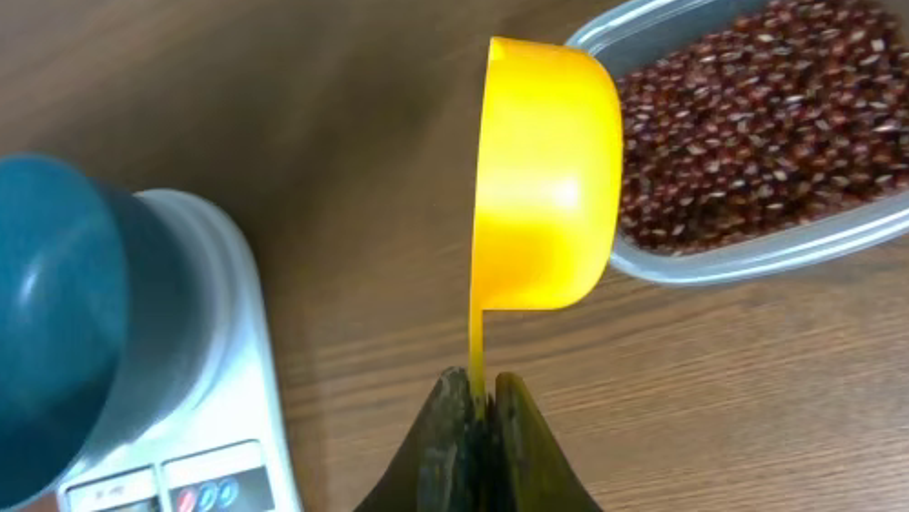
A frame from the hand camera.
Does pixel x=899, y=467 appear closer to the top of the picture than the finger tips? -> No.
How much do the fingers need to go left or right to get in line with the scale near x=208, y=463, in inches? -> Left 6.1 inches.
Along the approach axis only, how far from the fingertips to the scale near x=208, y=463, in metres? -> 0.157 metres.
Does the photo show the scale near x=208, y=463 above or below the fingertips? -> Below.
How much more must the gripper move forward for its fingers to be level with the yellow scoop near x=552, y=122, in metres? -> 0.030 metres.
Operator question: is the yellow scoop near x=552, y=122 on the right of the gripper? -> Yes.
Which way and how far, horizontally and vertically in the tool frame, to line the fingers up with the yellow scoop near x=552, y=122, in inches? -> Right 0.5 inches / up 1.4 inches.
